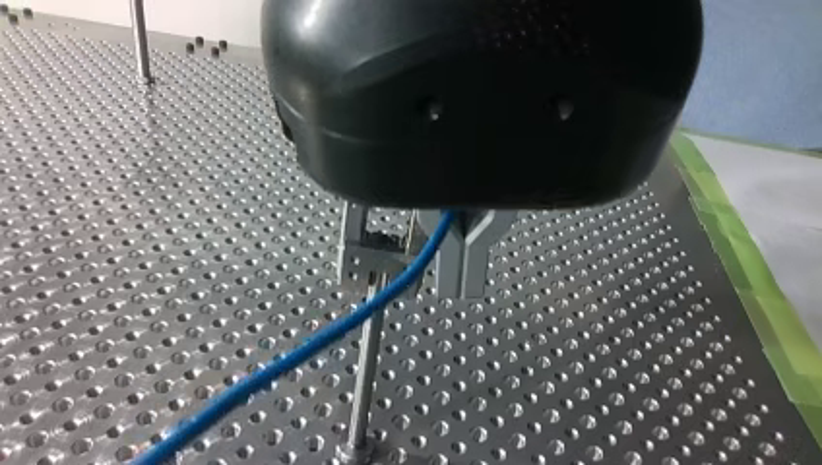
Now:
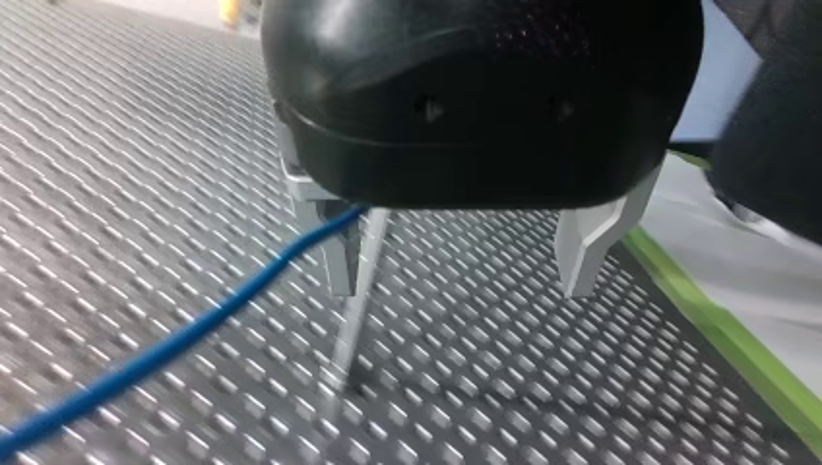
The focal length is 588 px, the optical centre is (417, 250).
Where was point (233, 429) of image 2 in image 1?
out of view
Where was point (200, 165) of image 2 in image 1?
[290, 217]
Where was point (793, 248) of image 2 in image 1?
out of view
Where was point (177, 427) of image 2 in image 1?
out of view
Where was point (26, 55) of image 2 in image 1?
[171, 110]
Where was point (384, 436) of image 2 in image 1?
out of view
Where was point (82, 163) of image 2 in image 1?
[190, 221]
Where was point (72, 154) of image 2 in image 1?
[184, 211]
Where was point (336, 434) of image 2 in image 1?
out of view
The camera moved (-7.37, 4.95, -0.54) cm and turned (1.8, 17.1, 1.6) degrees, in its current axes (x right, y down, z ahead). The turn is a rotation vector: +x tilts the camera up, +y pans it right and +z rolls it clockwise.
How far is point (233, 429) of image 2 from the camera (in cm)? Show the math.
Match in image 1: out of view, so can't triangulate
Depth by eye ≈ 22.5 cm
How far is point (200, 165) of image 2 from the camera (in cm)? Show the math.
Match in image 1: (290, 217)
Lens distortion: small
Without the rotation = (290, 217) rotated by (-1.8, -17.1, -1.6) degrees = (87, 239)
Parallax in x = 87 - 200 = -113 px
Pixels from centre = 87 - 417 = -330 px
Depth = (focal length × move right - pixels from centre × move ahead) / parallax = (588 × (-7.37) - (-330) × (-0.54)) / (-113) = (-4333.56 - 178.2) / (-113) = -4511.76 / (-113) = 39.9 cm
